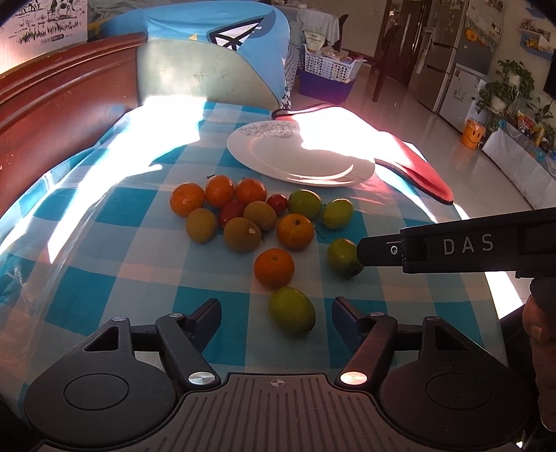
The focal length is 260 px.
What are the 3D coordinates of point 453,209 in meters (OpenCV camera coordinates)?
(0.265, -0.047, 0.328)

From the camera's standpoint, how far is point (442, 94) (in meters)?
2.224

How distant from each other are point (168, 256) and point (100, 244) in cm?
7.2

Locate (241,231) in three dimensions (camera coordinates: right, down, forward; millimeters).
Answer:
(-29, -7, 202)

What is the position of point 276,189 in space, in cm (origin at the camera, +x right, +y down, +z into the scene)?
(-0.3, -5.6, 28.1)

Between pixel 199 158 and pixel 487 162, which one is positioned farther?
pixel 487 162

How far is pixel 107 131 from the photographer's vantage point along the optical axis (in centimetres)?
36.3

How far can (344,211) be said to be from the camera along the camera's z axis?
239 millimetres

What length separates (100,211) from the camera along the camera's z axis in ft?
0.741

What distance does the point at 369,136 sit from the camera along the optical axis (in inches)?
15.25

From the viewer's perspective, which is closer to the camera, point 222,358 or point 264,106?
point 222,358

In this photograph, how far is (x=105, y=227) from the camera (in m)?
0.214

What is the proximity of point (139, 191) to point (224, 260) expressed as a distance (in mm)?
138

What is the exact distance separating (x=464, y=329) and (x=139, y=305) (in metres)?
0.282

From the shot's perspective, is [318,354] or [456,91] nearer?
[318,354]

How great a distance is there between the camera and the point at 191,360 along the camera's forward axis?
0.069m

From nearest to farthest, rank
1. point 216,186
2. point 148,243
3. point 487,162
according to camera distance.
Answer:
point 148,243 → point 216,186 → point 487,162

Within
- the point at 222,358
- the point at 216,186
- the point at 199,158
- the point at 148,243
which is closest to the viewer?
the point at 222,358

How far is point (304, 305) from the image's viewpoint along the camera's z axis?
0.541 ft

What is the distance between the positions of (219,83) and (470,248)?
527 millimetres

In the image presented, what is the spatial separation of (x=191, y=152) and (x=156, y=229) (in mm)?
148

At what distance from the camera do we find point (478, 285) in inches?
9.02

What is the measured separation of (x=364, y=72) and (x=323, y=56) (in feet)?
7.174
